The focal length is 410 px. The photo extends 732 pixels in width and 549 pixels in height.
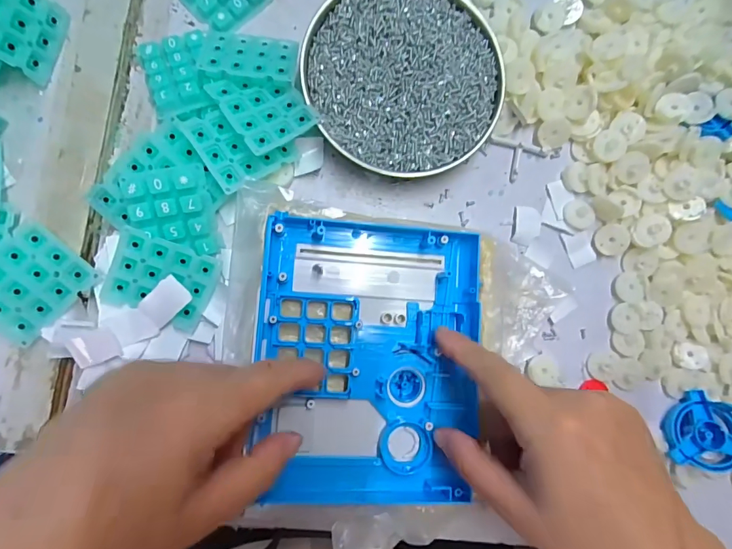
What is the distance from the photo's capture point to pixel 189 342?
10.59 inches

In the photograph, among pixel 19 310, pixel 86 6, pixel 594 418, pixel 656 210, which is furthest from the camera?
pixel 656 210

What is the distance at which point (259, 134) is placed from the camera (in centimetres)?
25.5

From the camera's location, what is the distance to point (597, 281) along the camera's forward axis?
0.311 metres

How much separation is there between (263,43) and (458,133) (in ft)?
0.478

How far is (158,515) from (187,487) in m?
0.012

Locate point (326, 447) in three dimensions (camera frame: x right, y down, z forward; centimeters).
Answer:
(-2.4, 10.5, 25.0)

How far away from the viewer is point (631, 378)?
305 millimetres

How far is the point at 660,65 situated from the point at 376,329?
0.285 m

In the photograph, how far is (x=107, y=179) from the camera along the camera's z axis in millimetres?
257

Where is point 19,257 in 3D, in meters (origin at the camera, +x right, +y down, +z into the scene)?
(-0.201, -0.010, 0.239)

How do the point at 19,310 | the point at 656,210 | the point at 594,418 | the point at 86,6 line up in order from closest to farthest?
the point at 594,418 < the point at 19,310 < the point at 86,6 < the point at 656,210

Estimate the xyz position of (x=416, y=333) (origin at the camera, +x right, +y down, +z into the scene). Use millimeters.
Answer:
(32, 37, 262)

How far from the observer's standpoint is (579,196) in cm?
31.2

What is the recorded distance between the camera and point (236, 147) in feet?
0.861

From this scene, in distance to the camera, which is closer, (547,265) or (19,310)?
(19,310)

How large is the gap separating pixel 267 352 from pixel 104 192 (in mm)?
144

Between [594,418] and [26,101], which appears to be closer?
[594,418]

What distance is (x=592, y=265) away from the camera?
311 millimetres

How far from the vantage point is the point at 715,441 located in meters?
0.298

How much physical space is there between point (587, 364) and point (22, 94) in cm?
42.2

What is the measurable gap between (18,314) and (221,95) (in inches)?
6.96

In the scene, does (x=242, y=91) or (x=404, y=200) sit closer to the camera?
(x=242, y=91)
